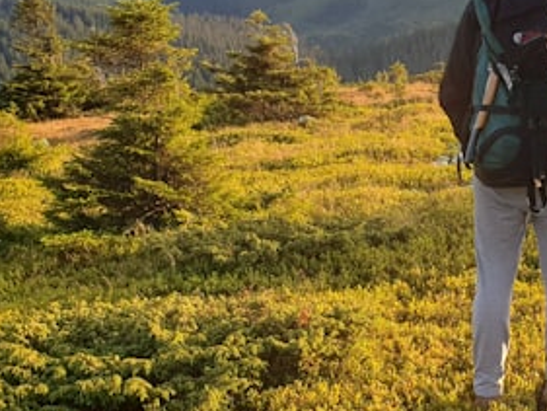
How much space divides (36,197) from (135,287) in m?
8.33

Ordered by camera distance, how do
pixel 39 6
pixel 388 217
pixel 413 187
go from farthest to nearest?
pixel 39 6 > pixel 413 187 > pixel 388 217

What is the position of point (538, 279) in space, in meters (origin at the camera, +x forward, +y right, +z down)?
(10.85, 3.14, 0.92)

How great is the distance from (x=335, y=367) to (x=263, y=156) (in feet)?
50.4

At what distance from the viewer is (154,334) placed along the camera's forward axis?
30.8 ft

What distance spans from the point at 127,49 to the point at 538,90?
17.7 metres

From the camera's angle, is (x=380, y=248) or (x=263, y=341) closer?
(x=263, y=341)

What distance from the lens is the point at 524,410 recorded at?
301 inches

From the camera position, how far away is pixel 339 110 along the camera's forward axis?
121ft

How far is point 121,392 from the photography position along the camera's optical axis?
336 inches

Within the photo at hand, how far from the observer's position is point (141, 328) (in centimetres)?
956

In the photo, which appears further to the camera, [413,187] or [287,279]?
[413,187]

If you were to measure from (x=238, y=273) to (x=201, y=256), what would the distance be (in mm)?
749

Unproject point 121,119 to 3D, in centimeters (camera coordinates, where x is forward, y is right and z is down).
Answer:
(1370, -193, -120)

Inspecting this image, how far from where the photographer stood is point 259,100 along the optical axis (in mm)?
37163

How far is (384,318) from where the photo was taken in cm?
1001

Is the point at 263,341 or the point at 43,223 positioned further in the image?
the point at 43,223

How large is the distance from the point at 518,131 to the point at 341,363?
3392mm

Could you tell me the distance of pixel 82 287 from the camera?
495 inches

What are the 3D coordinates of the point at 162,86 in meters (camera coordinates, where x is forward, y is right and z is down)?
(15.41, -1.59, -1.87)

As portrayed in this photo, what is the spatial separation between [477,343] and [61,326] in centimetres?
424

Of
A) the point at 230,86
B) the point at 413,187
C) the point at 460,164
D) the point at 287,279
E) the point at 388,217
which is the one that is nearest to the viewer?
the point at 460,164

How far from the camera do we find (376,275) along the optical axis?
38.5 ft
